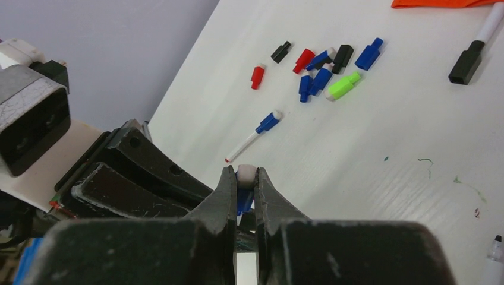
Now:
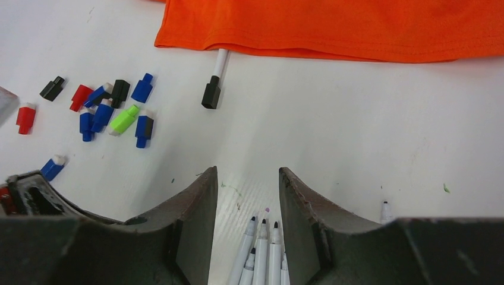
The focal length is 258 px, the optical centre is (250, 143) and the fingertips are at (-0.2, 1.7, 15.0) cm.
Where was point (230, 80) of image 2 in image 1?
[500, 47]
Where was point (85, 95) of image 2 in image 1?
[309, 59]
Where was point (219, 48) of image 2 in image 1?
[494, 2]
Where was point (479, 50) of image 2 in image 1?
out of view
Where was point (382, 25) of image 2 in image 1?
out of view
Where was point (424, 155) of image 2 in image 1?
out of view
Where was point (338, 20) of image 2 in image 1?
out of view
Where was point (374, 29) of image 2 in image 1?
out of view
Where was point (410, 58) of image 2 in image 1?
out of view
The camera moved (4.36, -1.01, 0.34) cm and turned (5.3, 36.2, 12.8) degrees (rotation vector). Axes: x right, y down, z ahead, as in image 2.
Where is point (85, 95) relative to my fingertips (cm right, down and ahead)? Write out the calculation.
Same point in image 1: (309, 59)
Lens distortion: small
With the camera's turn undone = (309, 59) rotated by (-5.3, -36.2, -12.8) degrees = (121, 87)
Parallax in x = 121 - 85 = 36 px
Pixels from centre = 121 - 250 = -129 px
Depth = (focal length · move right - pixels from centre · move ahead) / parallax = (258 · 4.36 - (-129) · 0.34) / 36 = (1124.88 - (-43.86)) / 36 = 1168.74 / 36 = 32.5 cm
Right of the camera ≈ -21.0 cm
Down from the camera ≈ -6.2 cm
From the fingertips = (right, down, depth) - fingertips = (-21.0, -6.2, 32.5) - (-0.2, 1.7, 15.0) = (-20.8, -7.9, 17.5) cm
Between the fingers? no
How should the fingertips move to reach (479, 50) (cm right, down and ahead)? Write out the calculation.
Same point in image 1: out of view, so can't triangulate
Estimated depth ≈ 19.5 cm
Right of the camera ≈ 17.5 cm
Down from the camera ≈ -7.1 cm
From the fingertips = (right, down, depth) - fingertips = (17.5, -7.1, 19.5) - (-0.2, 1.7, 15.0) = (17.7, -8.8, 4.5) cm
Between the fingers? no
